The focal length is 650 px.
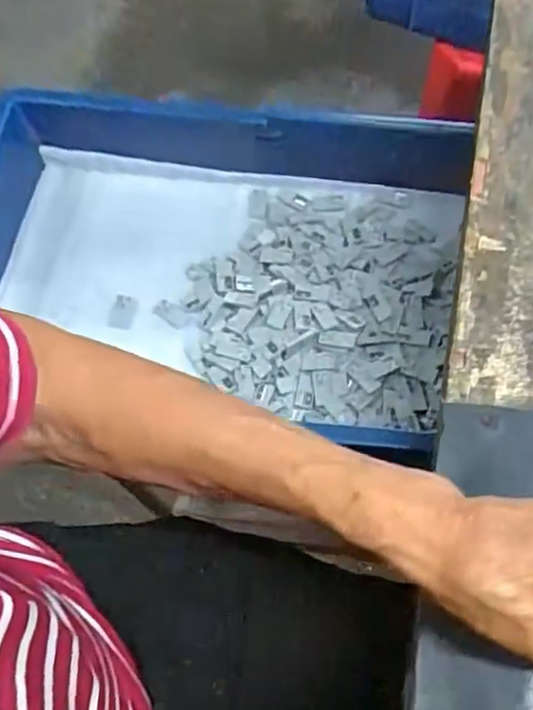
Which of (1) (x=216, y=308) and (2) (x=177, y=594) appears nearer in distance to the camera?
(2) (x=177, y=594)

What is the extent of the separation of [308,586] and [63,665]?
0.214m

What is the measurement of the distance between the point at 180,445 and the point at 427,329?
317 millimetres

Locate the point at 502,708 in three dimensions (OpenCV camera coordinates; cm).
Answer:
(9.6, 14.5, 23.5)

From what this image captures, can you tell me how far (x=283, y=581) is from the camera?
1.474 feet

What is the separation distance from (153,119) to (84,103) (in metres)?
0.060

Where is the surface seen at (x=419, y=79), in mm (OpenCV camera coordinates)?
(175, -298, 755)

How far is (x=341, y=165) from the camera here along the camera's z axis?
605mm

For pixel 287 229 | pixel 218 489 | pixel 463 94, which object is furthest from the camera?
pixel 463 94

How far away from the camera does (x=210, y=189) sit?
0.650 metres

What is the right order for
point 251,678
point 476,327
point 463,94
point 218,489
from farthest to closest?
point 463,94
point 251,678
point 476,327
point 218,489

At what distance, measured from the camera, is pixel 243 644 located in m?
0.446

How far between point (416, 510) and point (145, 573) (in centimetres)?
28.7

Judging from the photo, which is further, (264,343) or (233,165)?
(233,165)

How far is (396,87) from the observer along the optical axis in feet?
2.569

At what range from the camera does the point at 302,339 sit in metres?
0.527

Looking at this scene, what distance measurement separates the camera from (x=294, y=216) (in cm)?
61.4

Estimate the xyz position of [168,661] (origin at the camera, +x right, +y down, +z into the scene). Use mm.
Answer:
(-68, 216, 442)

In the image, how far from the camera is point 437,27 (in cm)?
69.0

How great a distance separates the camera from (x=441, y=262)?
566 millimetres

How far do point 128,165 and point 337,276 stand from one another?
0.229 metres

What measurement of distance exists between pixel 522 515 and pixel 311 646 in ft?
0.940

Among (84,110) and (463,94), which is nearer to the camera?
(84,110)
